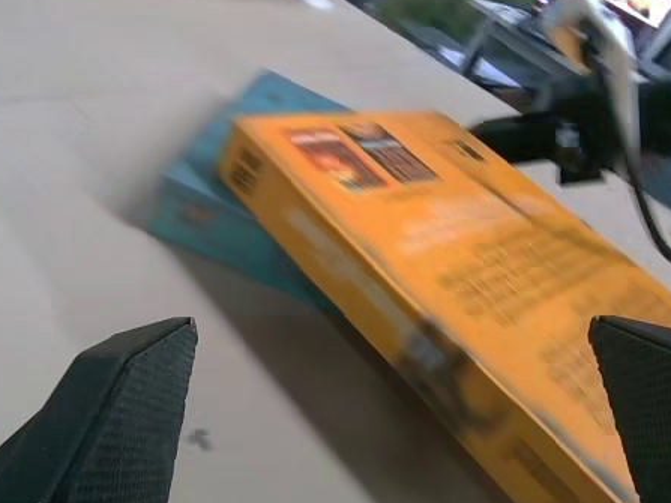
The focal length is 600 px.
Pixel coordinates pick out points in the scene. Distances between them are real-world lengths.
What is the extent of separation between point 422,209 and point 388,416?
92 mm

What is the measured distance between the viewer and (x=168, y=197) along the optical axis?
268 millimetres

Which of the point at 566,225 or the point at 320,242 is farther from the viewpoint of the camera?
the point at 566,225

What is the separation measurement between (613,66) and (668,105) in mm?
53

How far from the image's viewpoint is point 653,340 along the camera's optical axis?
82 millimetres

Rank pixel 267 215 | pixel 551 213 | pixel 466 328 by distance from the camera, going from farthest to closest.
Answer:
pixel 551 213 > pixel 267 215 > pixel 466 328

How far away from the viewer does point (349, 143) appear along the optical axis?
0.287 metres

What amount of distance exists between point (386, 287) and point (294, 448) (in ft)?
0.217

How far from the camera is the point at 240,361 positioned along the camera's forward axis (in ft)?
0.757

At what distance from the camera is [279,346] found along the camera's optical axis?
0.811 feet

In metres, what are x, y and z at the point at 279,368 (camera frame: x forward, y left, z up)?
(0.237, 0.022, -0.047)

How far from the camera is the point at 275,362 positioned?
0.238m

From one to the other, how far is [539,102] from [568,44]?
0.044 metres

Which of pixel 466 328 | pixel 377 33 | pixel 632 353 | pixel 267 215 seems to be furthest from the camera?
pixel 377 33

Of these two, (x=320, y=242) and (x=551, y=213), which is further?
(x=551, y=213)

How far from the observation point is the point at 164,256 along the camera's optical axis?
26.3cm

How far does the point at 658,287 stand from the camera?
29.5 cm

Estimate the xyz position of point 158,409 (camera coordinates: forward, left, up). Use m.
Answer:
(0.082, 0.025, -0.022)

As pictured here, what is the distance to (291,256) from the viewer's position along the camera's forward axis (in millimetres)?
249

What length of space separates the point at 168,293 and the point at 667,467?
0.203 metres

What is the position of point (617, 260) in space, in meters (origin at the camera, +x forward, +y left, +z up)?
(0.303, -0.145, -0.005)

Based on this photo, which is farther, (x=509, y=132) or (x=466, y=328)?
(x=509, y=132)

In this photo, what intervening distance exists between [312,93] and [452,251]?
0.197 m
